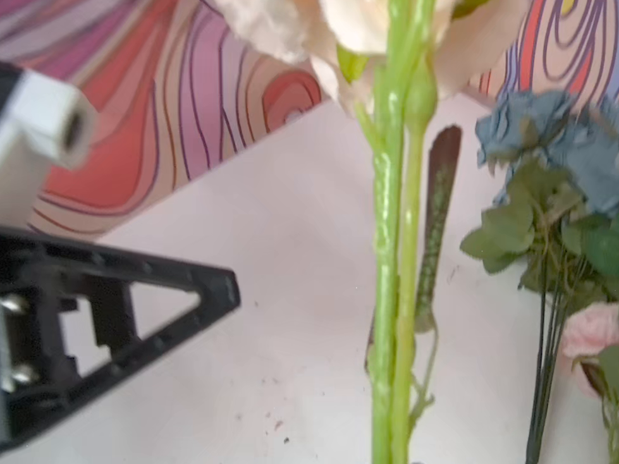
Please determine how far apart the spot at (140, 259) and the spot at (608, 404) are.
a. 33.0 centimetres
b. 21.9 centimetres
a.
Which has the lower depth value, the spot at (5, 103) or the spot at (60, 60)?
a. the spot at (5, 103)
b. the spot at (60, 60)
a.
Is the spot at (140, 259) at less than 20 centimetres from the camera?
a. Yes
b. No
a.
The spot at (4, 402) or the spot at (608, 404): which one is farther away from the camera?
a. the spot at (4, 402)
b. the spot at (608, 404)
b.
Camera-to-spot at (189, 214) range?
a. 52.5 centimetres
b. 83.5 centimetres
a.
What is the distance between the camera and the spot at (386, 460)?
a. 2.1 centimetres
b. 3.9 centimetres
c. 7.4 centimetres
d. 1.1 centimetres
c.
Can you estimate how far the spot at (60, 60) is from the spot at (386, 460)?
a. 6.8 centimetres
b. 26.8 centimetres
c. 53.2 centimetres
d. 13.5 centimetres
c.
